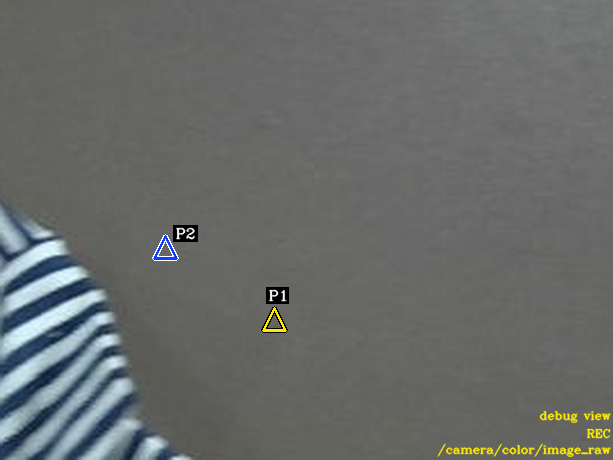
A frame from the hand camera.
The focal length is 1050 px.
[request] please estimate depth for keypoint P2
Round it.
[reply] 21 cm.
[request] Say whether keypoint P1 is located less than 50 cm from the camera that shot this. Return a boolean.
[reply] True
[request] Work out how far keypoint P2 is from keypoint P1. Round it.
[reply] 3 cm.
